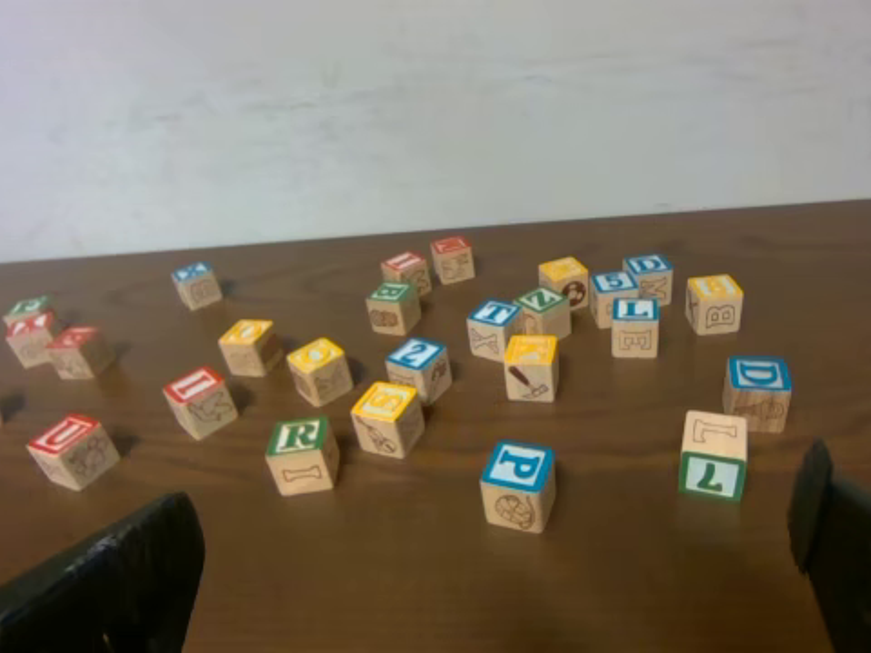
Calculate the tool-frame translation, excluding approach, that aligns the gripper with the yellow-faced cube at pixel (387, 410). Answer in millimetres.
left by 58 millimeters, down by 111 millimeters
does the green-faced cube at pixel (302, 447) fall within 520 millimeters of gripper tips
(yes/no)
yes
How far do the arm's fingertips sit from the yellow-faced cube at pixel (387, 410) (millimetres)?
approximately 245 millimeters
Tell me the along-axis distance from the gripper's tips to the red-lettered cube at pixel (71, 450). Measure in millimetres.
approximately 204 millimeters
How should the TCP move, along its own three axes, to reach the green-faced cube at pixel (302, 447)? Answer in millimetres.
left by 101 millimeters, down by 120 millimeters, forward by 187 millimeters
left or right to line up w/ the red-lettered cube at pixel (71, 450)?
left
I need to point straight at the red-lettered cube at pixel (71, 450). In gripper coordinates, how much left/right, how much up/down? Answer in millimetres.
left by 243 millimeters, down by 136 millimeters
